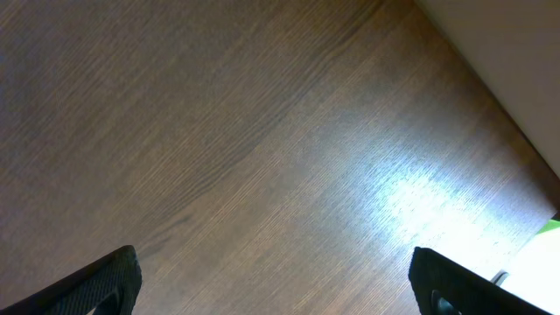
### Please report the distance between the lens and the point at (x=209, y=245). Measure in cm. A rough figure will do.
35

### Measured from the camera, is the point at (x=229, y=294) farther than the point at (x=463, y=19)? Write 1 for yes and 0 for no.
1

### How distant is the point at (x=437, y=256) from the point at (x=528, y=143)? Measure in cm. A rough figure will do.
42

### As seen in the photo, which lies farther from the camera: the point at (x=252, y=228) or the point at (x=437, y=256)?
point at (x=252, y=228)

